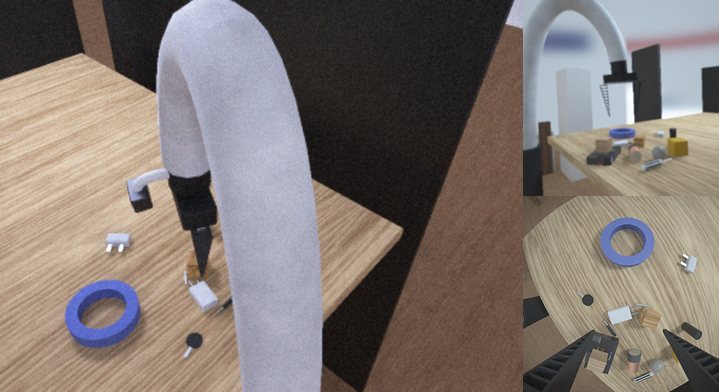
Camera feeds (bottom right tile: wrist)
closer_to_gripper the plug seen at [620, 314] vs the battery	plug
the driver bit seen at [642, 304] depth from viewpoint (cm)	24.6
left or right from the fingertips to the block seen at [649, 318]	right
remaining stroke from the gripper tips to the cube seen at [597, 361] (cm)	4.6
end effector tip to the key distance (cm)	14.1
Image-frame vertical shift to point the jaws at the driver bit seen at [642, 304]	up
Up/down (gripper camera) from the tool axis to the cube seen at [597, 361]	down
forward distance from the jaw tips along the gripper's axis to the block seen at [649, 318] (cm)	7.8
